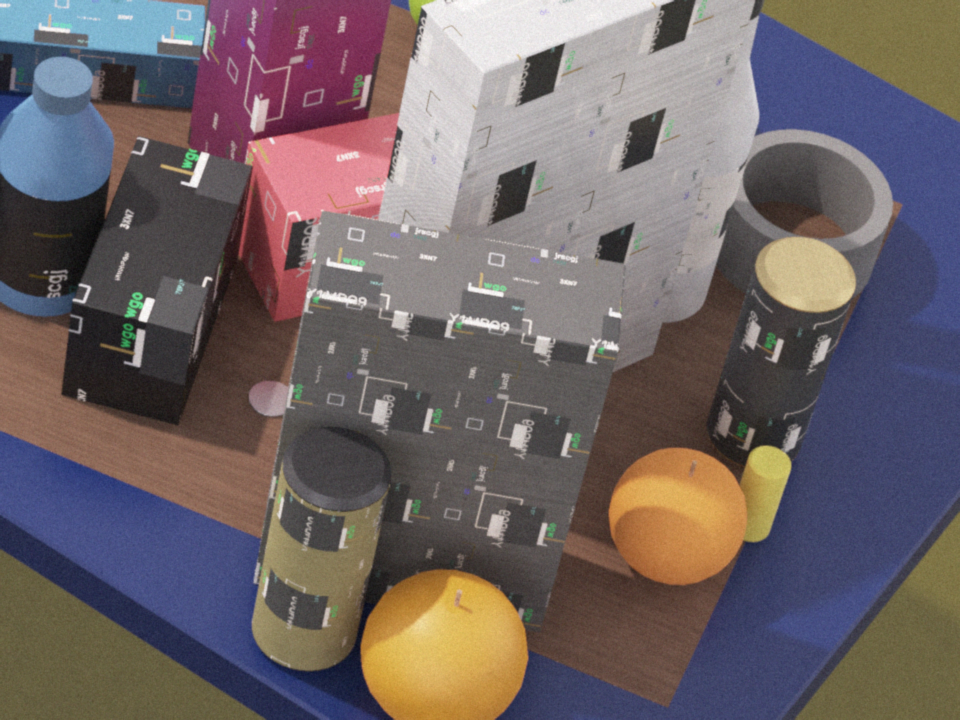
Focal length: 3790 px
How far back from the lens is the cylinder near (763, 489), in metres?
1.98
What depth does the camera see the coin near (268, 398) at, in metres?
2.02
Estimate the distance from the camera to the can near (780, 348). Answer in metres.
1.97
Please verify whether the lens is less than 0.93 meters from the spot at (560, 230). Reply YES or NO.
NO
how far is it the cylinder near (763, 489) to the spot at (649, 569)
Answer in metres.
0.08
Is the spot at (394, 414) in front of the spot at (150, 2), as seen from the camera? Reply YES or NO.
YES
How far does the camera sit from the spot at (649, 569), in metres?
1.95
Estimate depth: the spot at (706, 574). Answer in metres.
1.96
